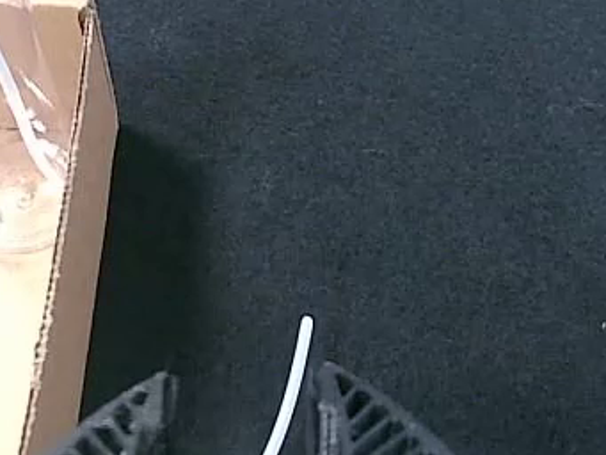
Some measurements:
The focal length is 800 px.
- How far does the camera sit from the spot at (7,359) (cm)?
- 21.1cm
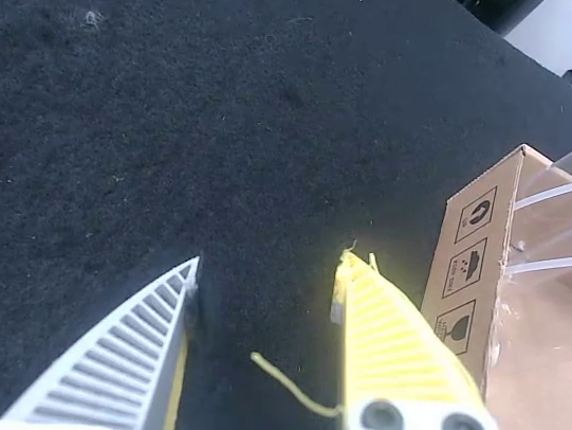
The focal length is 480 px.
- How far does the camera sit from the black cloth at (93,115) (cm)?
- 19.2cm
